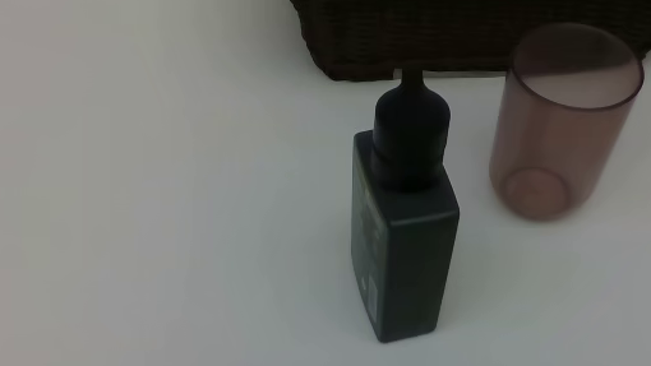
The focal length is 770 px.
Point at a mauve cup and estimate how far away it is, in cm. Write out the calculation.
Location: (573, 83)
Endpoints: (512, 210), (596, 28)
Size in pixels = sqrt((596 - 512)^2 + (210 - 28)^2) = 200 px
Actual size: about 11.1 cm
Distance from the camera = focal length * actual size / size in pixels = 770 * 11.1 / 200 = 42.7 cm
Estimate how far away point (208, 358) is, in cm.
40.1
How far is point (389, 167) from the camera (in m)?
0.333
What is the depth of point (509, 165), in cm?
43.8
